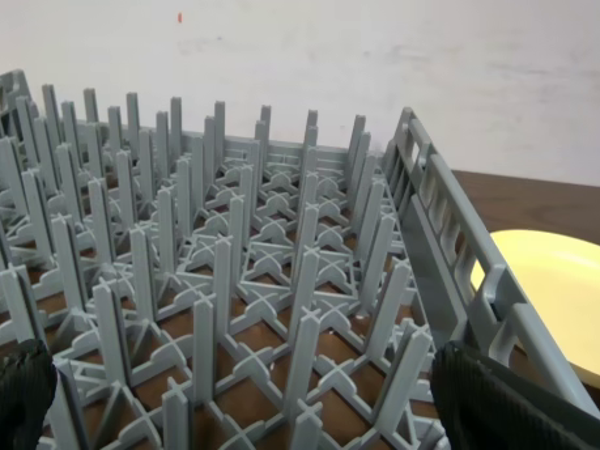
Fingertips to the dish rack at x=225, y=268, what's the distance? Roughly is fine. It's 17 centimetres.
